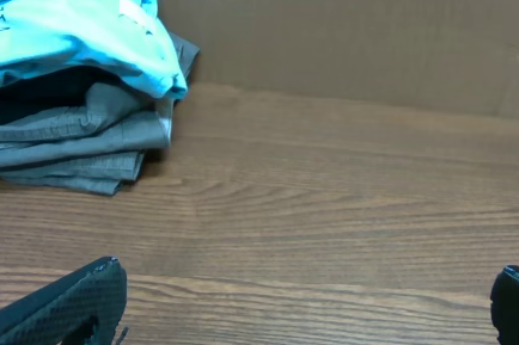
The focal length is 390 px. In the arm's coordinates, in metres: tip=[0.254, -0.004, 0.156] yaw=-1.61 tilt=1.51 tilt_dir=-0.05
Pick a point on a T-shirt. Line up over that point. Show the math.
T-shirt: pixel (30, 18)
Spot straight below the gripper: below the picture
Error right in the picture ≈ -0.243 m
Error up in the picture ≈ 0.275 m
Picture right, in the arm's axes = (cos(yaw), sin(yaw)) = (cos(-1.61), sin(-1.61)) = (-0.039, -0.999)
Picture up, in the arm's axes = (-sin(yaw), cos(yaw)) = (0.999, -0.039)
Move = error right × picture right + error up × picture up = -0.243 × (-0.039, -0.999) + 0.275 × (0.999, -0.039) = (0.284, 0.232) m
Target = tip + move = (0.254, -0.004) + (0.284, 0.232) = (0.538, 0.228) m
Length of the move = √(0.284² + 0.232²) = 0.367 m
Already lined up (within 0.02 m)? 0.367 ≥ 0.02, so no
